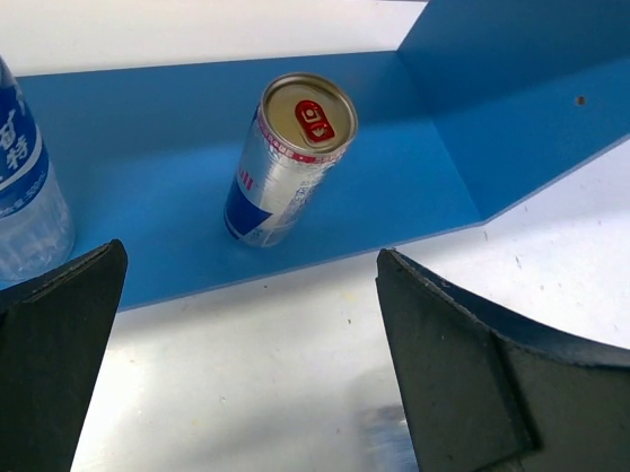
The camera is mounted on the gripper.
(1) Compute the lateral displacement of the can at 303,130 from the center of the fingertips. (in inches) A rough figure will do.
Solution: right: 1 inch
(2) 5 inches forward along the gripper axis — would that still leave it short of the can at 303,130?
Solution: no
